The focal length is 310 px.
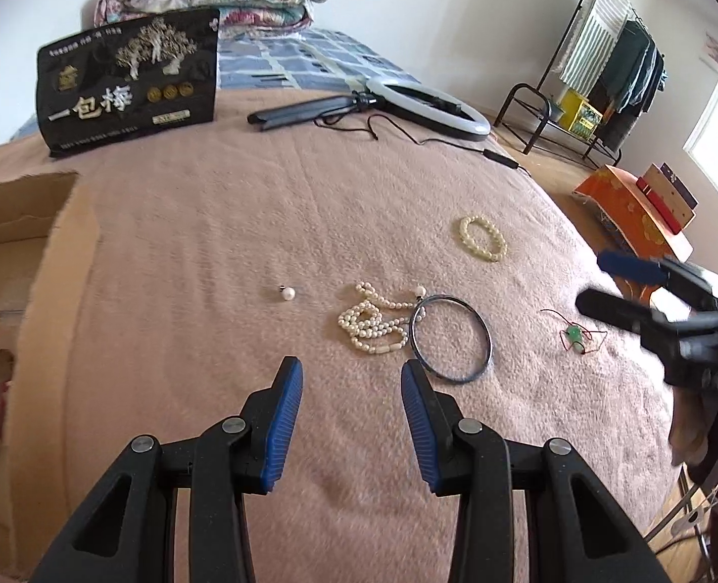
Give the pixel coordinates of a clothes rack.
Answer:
[596,69]

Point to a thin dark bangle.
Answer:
[485,341]

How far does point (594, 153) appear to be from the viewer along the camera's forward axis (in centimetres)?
219.3

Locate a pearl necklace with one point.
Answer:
(374, 322)

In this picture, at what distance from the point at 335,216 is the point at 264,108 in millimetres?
232

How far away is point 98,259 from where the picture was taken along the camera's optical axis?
0.175 m

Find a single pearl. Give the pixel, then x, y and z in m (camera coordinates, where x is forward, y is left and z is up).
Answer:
(289, 294), at (0.202, 0.046, -0.002)

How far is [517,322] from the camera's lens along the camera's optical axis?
9.75 inches

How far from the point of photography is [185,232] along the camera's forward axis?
212 millimetres

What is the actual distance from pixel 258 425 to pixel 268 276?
145 mm

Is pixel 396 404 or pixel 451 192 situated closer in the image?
pixel 396 404

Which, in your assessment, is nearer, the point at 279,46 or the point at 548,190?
the point at 279,46

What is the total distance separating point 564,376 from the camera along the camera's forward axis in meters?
0.230

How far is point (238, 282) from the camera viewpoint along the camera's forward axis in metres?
0.200

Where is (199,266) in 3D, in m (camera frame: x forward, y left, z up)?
(0.199, 0.112, 0.017)

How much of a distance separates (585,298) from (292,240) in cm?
20.4

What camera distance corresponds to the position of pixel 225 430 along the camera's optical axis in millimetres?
73

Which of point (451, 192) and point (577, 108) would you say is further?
point (577, 108)

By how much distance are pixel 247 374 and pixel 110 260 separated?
0.464 feet

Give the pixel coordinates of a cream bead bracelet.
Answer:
[487, 257]

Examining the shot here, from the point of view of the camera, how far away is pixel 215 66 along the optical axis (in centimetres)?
26.5

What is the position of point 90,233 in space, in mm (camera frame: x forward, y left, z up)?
(164, 199, 42)

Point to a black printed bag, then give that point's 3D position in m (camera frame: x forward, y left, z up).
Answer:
(126,85), at (0.218, 0.261, 0.233)
